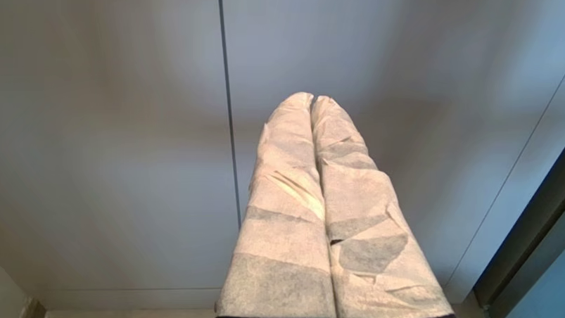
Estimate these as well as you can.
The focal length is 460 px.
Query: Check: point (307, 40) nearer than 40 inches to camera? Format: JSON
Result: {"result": true}
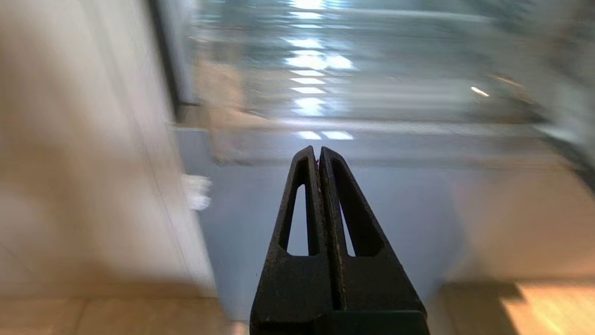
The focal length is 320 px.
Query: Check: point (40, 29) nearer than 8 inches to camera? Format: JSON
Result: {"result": false}
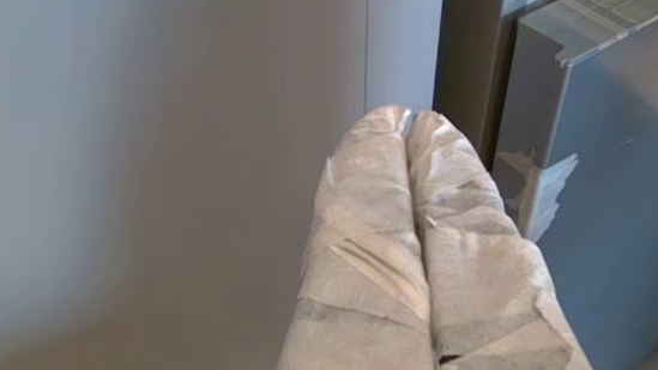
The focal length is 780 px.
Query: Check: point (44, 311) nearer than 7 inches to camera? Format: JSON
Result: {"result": false}
